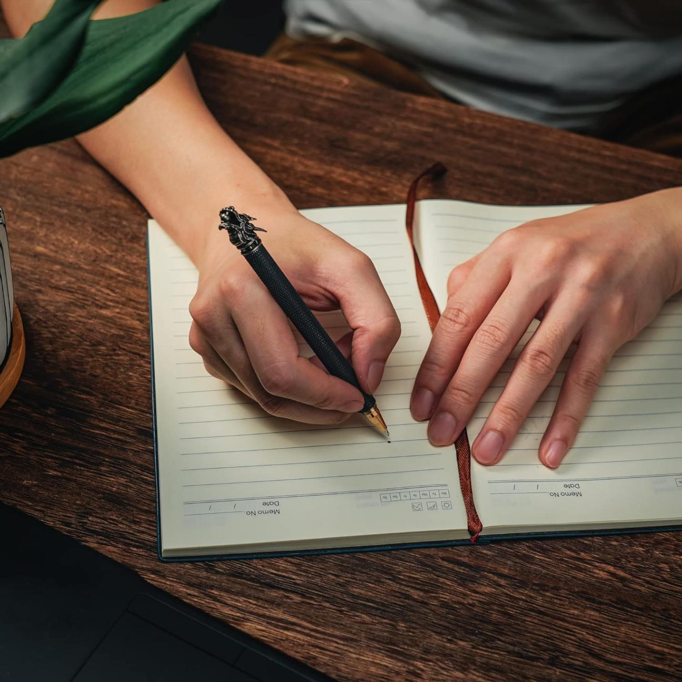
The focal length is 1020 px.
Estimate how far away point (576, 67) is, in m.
0.65
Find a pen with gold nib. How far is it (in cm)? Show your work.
Position in the image: (294, 306)
Endpoints: (225, 208), (387, 435)
Apparent size = √((387 - 225)² + (435 - 208)²) = 279 px
Actual size ≈ 12.1 cm
Depth = focal length · actual size / apparent size = 1020 · 12.1 / 279 = 44.2 cm
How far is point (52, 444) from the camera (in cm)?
46.6
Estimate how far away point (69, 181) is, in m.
0.56
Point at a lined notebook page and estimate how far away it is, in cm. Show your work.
Position in the image: (282, 457)
Endpoints: (151, 315), (465, 536)
Apparent size = √((465 - 151)² + (536 - 315)²) = 384 px
Actual size ≈ 17.5 cm
Depth = focal length · actual size / apparent size = 1020 · 17.5 / 384 = 46.5 cm
